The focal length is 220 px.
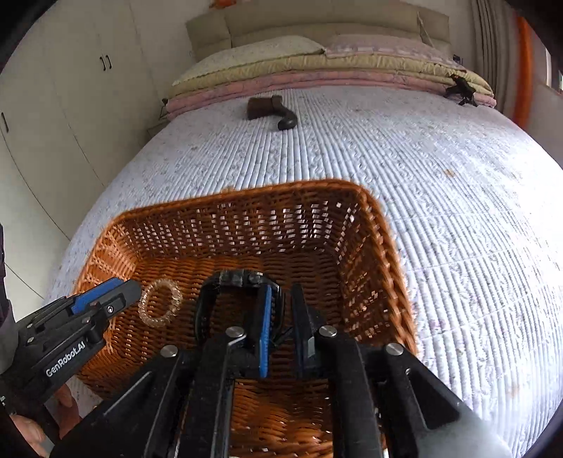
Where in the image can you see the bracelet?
(160, 302)

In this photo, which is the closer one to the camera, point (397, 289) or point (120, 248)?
point (397, 289)

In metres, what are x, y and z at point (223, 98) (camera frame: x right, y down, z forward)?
(-0.242, -0.580, 0.769)

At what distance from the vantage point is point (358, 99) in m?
0.54

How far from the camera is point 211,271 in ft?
0.64

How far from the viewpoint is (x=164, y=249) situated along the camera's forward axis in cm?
22.1

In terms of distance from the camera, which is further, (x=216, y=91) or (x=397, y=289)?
(x=216, y=91)

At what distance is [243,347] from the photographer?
0.07 metres

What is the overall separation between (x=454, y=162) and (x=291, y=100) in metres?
0.52

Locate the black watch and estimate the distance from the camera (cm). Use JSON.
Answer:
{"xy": [243, 278], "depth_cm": 13.1}

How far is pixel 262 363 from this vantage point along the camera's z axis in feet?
0.21

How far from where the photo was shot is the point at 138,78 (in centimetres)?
107.5

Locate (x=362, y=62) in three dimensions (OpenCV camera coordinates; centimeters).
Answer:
(34.3, -72.0, 64.1)

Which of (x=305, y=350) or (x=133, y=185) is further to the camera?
(x=133, y=185)

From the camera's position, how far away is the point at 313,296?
16.9cm

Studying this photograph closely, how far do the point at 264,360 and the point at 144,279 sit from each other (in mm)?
197

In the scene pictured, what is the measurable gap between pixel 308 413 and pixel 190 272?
16.1 centimetres

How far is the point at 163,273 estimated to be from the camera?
0.661ft

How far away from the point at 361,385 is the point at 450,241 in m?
0.21
